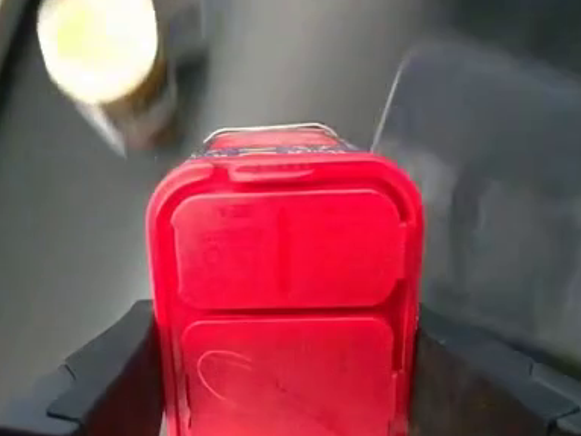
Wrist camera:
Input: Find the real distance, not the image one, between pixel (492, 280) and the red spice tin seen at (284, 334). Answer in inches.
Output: 11.8 in
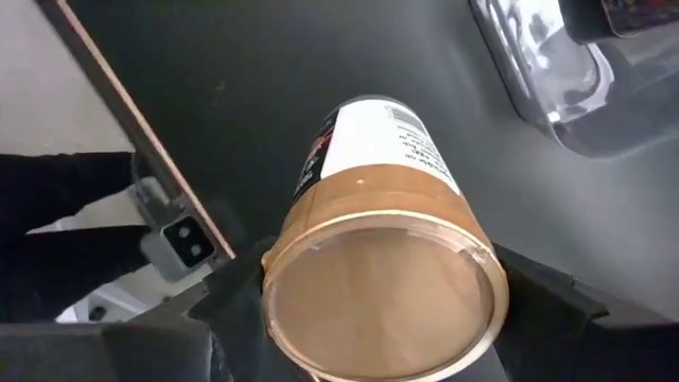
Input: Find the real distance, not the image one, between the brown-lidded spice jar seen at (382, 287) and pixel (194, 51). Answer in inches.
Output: 10.9 in
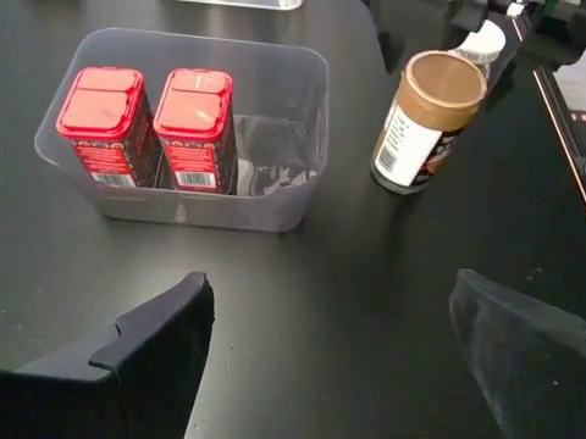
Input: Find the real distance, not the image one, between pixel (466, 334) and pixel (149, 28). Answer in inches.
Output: 18.8 in
